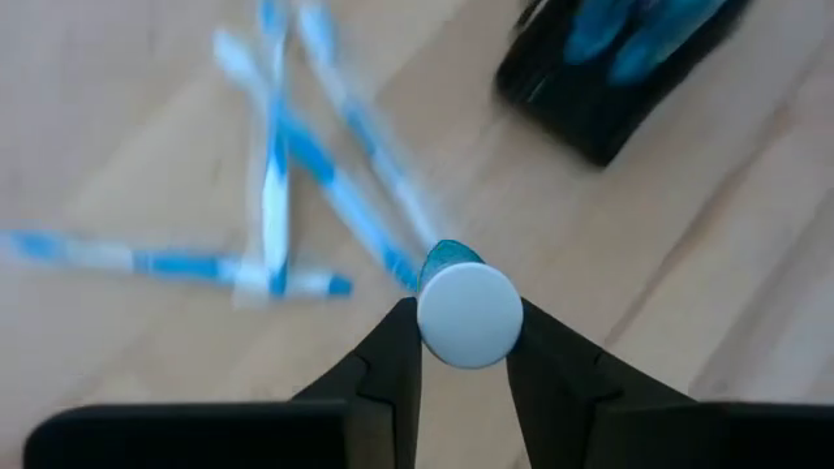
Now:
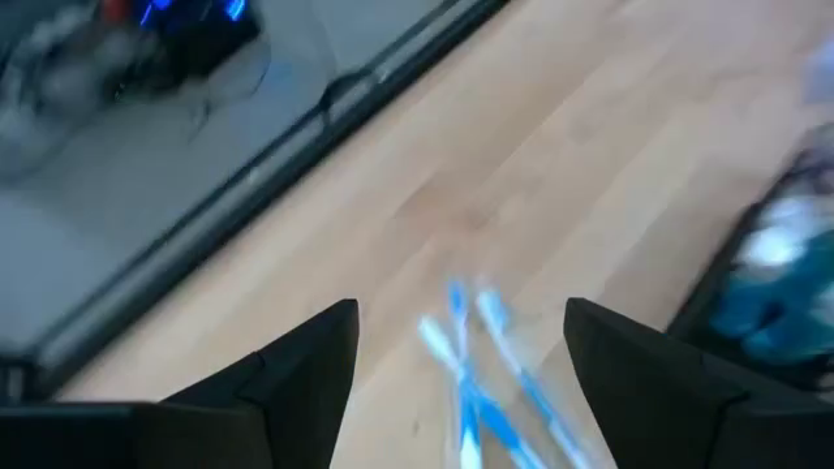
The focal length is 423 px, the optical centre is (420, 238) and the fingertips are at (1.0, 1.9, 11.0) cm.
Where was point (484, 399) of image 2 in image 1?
[297, 130]
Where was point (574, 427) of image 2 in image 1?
[403, 159]
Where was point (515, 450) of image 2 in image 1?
[329, 181]
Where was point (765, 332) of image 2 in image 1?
[631, 42]
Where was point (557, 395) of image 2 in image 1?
[387, 128]
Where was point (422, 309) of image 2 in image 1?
[224, 27]
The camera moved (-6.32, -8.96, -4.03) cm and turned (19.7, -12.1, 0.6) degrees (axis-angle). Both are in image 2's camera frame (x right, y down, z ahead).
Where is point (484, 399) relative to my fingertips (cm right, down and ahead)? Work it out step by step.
Same point in image 1: (297, 130)
Lens distortion: small
With the camera's turn undone = (297, 130) rotated by (-19.7, 12.1, -0.6) degrees = (392, 280)
Parallax in y = 280 - 399 = -119 px
Pixels from centre = 280 - 238 = 42 px
Depth = (focal length · move down - pixels from centre · move ahead) / parallax = (423 · (-8.96) - 42 · (-4.03)) / (-119) = (-3790.08 - (-169.26)) / (-119) = -3620.82 / (-119) = 30.4 cm
Right of the camera = (x - centre x) · depth / focal length = (484 - 420) · 30.4 / 423 = 4.6 cm
Down from the camera = (y - centre y) · depth / focal length = (399 - 238) · 30.4 / 423 = 11.6 cm
Offset = (right, down, depth) - fingertips = (4.6, 11.6, 30.4) - (1.0, 1.9, 11.0) = (3.6, 9.7, 19.4) cm
Would closing now pinch that exact spot? no
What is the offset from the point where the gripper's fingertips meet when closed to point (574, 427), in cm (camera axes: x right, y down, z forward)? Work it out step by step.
Same point in image 1: (403, 159)
Lens distortion: small
With the camera's turn undone = (403, 159) rotated by (-19.7, 12.1, -0.6) degrees = (494, 306)
Parallax in y = 306 - 427 = -121 px
Pixels from centre = 306 - 238 = 68 px
Depth = (focal length · move down - pixels from centre · move ahead) / parallax = (423 · (-8.96) - 68 · (-4.03)) / (-121) = (-3790.08 - (-274.04)) / (-121) = -3516.04 / (-121) = 29.1 cm
Right of the camera ≈ 10.7 cm
Down from the camera ≈ 13.2 cm
Offset = (right, down, depth) - fingertips = (10.7, 13.2, 29.1) - (1.0, 1.9, 11.0) = (9.7, 11.3, 18.1) cm
Would closing now pinch that exact spot? no
